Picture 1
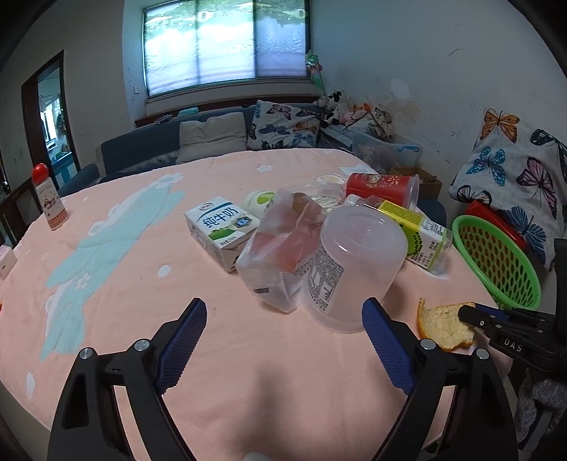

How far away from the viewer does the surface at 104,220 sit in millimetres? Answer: 371
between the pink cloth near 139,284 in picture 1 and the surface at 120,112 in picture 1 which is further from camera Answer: surface at 120,112 in picture 1
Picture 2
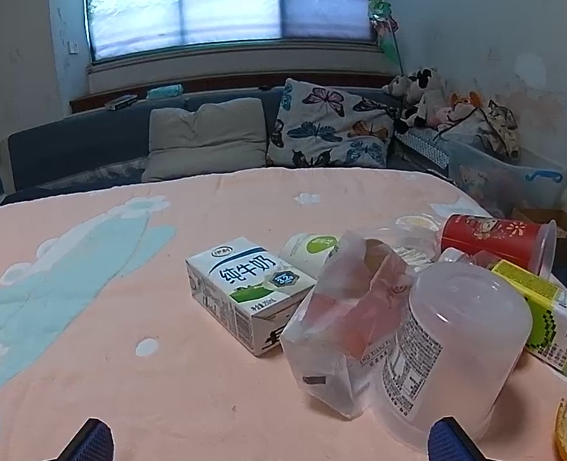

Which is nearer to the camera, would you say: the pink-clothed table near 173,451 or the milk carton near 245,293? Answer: pink-clothed table
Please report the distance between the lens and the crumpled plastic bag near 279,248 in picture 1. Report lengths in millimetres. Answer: 211
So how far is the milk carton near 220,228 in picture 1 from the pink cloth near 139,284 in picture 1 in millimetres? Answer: 135
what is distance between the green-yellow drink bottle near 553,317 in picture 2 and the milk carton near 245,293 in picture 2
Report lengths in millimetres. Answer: 250
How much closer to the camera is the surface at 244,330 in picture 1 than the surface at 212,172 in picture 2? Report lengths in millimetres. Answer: 1598
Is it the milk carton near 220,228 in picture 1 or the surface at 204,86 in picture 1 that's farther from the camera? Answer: surface at 204,86 in picture 1
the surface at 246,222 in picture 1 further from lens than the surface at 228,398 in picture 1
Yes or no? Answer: yes
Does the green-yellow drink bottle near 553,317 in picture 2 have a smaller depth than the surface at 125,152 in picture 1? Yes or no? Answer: yes
